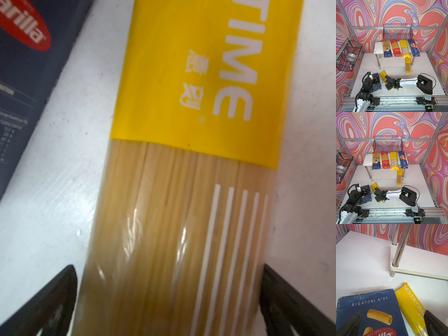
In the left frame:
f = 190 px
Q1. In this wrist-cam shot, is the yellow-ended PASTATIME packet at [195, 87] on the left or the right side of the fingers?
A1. right

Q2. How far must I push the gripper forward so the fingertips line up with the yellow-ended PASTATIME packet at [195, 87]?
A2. around 2.3 cm

